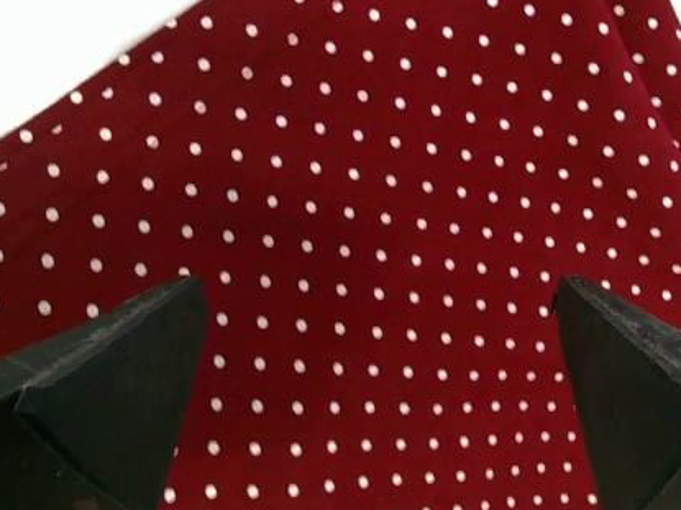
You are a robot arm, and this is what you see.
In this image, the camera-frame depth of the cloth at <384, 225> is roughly 19.4 centimeters.
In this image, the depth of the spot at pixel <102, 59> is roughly 18.4 centimeters.
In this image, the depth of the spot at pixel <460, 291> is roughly 20.2 centimeters.
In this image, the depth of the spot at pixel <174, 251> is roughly 18.6 centimeters.
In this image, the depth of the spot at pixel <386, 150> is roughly 19.2 centimeters.
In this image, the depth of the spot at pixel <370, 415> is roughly 20.4 centimeters.
